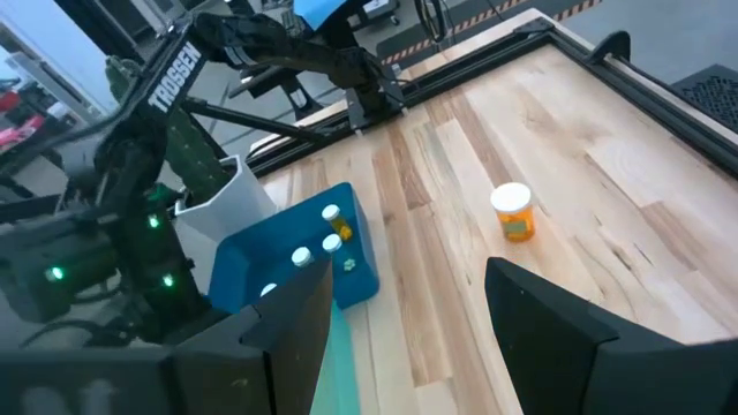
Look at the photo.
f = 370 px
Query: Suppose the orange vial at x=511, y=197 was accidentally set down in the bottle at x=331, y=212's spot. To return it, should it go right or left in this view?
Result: Right.
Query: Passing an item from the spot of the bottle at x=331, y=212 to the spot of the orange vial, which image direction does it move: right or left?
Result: Right.
